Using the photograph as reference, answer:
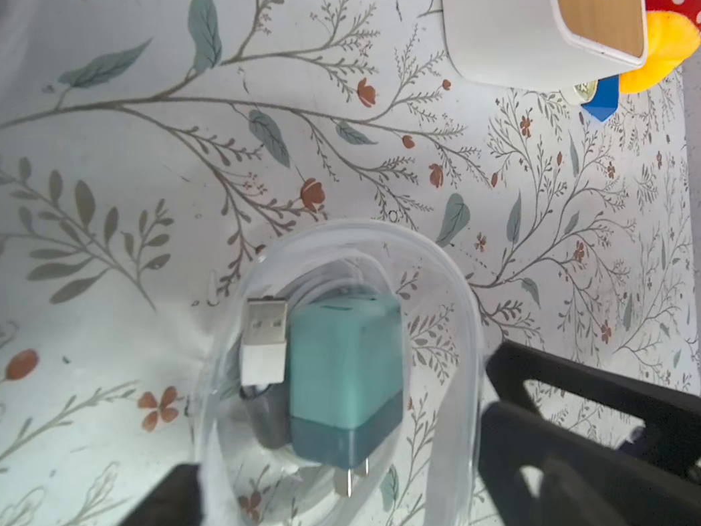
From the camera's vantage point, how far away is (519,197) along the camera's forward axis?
0.868ft

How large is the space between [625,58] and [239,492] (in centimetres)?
27.6

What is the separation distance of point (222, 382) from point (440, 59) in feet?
0.561

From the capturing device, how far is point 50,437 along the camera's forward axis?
127 millimetres

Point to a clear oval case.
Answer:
[465, 335]

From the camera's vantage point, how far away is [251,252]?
0.525 feet

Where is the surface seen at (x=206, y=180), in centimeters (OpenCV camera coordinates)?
(-4.7, -2.6, 15.0)

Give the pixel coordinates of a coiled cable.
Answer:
(265, 345)

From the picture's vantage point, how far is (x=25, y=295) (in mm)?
123

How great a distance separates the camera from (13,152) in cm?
12.0

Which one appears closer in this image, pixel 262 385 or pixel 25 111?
pixel 25 111

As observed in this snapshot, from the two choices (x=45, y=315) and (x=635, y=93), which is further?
(x=635, y=93)

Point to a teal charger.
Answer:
[347,376]

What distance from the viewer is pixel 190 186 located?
0.482 ft

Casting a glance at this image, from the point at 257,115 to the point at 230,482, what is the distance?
117 mm

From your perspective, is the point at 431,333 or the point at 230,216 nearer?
the point at 230,216

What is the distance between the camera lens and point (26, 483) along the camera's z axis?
0.409 ft

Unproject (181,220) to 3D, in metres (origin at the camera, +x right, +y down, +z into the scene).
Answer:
(-0.053, -0.013, 0.145)

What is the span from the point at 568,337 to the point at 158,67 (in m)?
0.288

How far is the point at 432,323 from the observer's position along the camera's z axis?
0.217 meters
